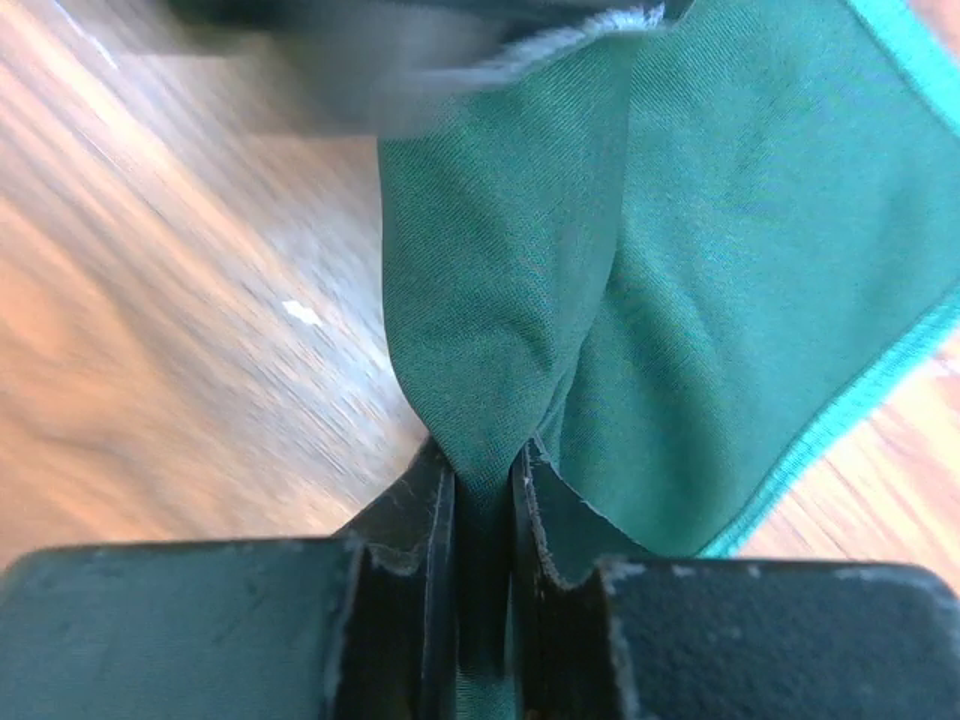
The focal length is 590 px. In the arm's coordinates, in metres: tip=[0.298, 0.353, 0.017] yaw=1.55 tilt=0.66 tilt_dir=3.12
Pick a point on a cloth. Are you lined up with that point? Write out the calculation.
Cloth: pixel (671, 254)
Going straight down, the gripper lands at: (486, 433)
Offset right in the picture ≈ 0.043 m
Offset up in the picture ≈ 0.046 m
Picture right, in the arm's axes = (cos(yaw), sin(yaw)) = (cos(1.55), sin(1.55)) = (0.021, 1.000)
Picture up, in the arm's axes = (-sin(yaw), cos(yaw)) = (-1.000, 0.021)
Move = offset right * picture right + offset up * picture up = 0.043 * (0.021, 1.000) + 0.046 * (-1.000, 0.021) = (-0.045, 0.044) m
New position = tip + move = (0.298, 0.353) + (-0.045, 0.044) = (0.253, 0.397) m
Distance to move = sqrt((-0.045)^2 + 0.044^2) = 0.063 m
Lined up (within 0.02 m)? 0.063 >= 0.02, so no
